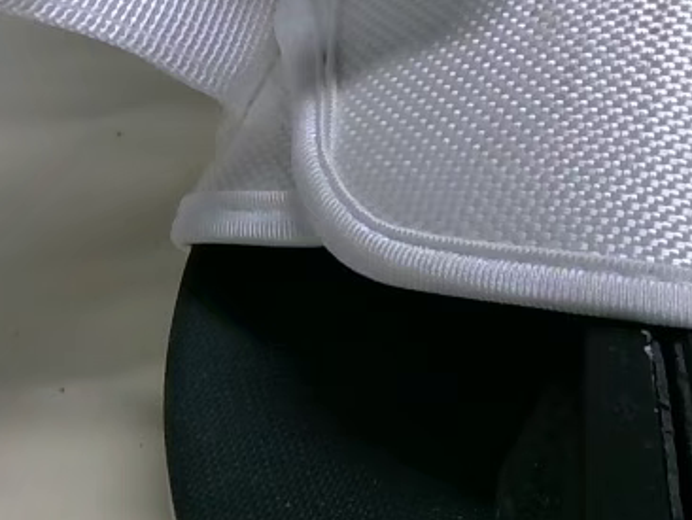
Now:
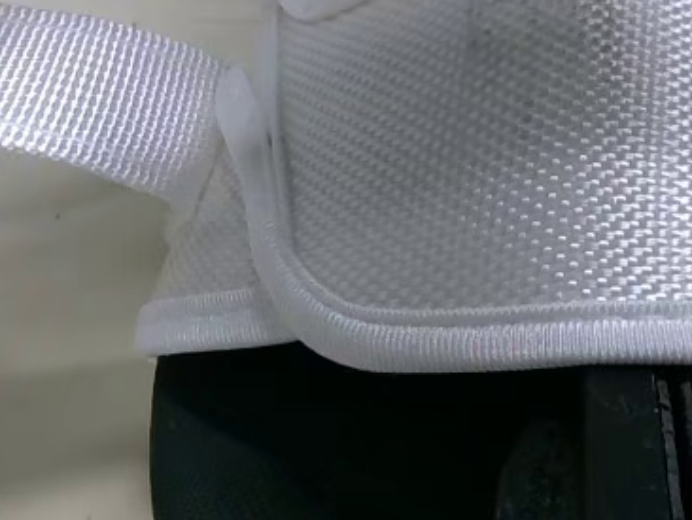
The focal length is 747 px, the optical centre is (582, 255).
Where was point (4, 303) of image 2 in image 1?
[59, 198]
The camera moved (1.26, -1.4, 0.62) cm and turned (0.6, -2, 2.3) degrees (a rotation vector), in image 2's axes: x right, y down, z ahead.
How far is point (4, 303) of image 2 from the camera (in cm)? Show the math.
Match in image 1: (59, 198)
Lens distortion: too large to triangulate
Estimated depth ≈ 13.3 cm
